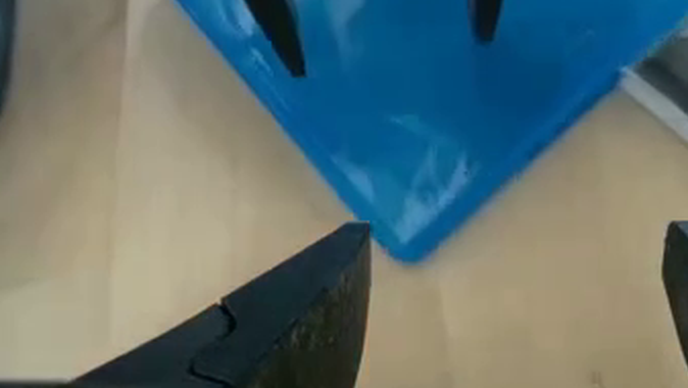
Guess how far the spot at pixel 9,39 is from the lens. Tell me briefly. Estimated at 23.8 cm.
The spot at pixel 176,66 is less than 10 cm from camera, true? No.
Would you say the spot at pixel 650,107 or the spot at pixel 199,94 is farther from the camera? Tell me briefly. the spot at pixel 199,94
Measure the spot at pixel 176,66 to the spot at pixel 199,94, straight line. Tell me briefly. Estimated: 1.4 cm.
depth from camera for the spot at pixel 501,45
Tell me briefly. It's roughly 17.7 cm from the lens.
Please report the distance between the lens and the spot at pixel 544,260. Tell me briefly. I'd say 16.2 cm.
Distance from the spot at pixel 544,260 to the spot at pixel 9,39? Tell me briefly. Estimated: 19.2 cm.
